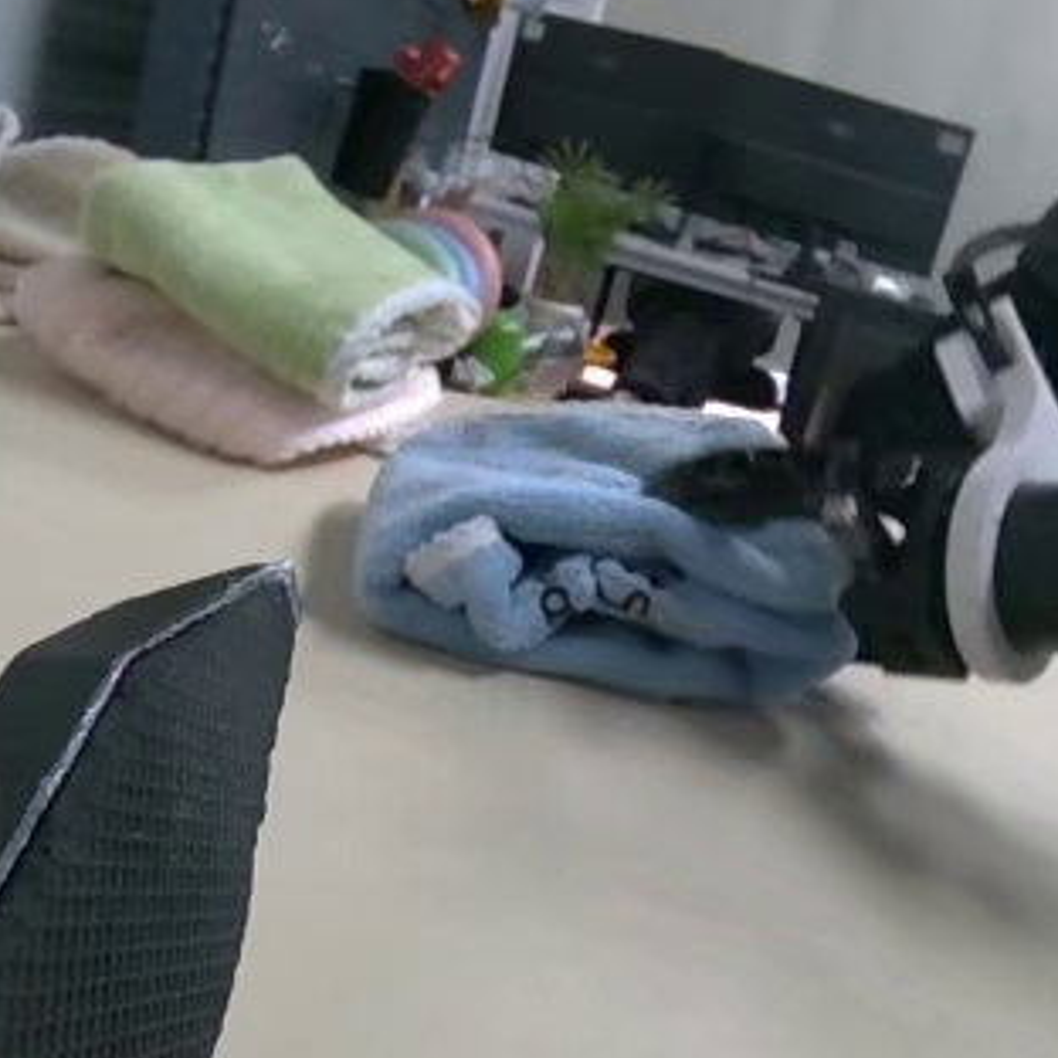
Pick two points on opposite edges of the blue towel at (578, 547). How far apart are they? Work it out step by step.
Real size ≈ 13.8 cm
Edges: (363, 529), (847, 570)
Size in the image = sqrt((847 - 363)^2 + (570 - 529)^2) = 486 px
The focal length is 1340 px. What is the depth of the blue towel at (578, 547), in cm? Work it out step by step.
Distance = focal length * real size / size in the image = 1340 * 13.8 / 486 = 38.0 cm
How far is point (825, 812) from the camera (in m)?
0.34
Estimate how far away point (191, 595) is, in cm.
9.1
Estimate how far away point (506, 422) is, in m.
0.47
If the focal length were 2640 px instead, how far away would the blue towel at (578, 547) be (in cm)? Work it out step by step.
Distance = focal length * real size / size in the image = 2640 * 13.8 / 486 = 75.0 cm
